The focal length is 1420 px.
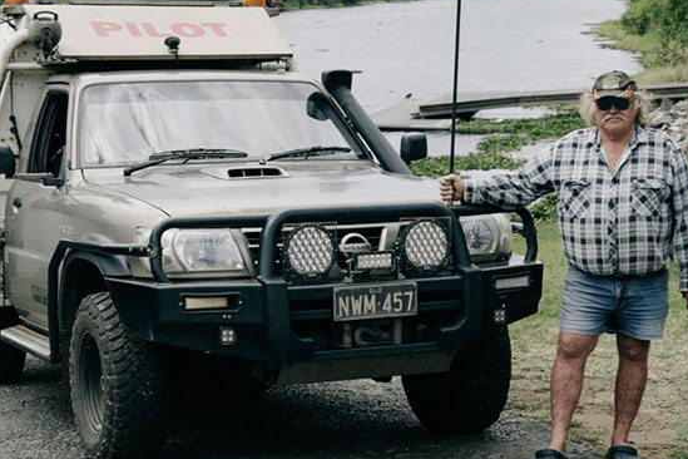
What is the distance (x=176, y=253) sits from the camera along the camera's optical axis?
6197mm

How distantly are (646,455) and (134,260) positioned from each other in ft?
8.48

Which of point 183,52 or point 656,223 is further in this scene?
point 183,52

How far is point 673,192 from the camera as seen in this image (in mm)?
6239

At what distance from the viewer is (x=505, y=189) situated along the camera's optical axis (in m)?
6.66

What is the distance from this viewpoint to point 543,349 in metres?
9.82

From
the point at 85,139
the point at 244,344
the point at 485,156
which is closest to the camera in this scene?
the point at 244,344

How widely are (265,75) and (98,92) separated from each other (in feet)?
3.29

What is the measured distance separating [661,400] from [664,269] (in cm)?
174

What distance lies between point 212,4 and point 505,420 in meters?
3.83

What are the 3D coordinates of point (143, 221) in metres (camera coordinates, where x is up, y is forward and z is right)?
(0.04, 6.36, -0.90)

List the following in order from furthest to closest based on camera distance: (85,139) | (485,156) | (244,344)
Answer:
(485,156) > (85,139) > (244,344)

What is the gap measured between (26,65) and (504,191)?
3372 mm

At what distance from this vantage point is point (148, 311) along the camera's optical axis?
613cm

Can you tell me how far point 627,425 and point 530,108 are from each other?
37183 millimetres

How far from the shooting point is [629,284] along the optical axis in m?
6.33

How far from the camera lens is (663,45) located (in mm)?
53339

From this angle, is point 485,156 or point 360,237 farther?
point 485,156

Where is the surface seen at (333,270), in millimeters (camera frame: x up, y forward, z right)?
(-180, 6284, -44)

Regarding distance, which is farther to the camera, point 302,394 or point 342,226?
point 302,394

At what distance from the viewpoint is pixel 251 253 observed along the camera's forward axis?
627 centimetres

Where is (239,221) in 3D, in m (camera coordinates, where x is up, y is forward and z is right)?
(0.04, 6.22, -0.45)

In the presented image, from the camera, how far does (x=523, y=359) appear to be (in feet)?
31.2
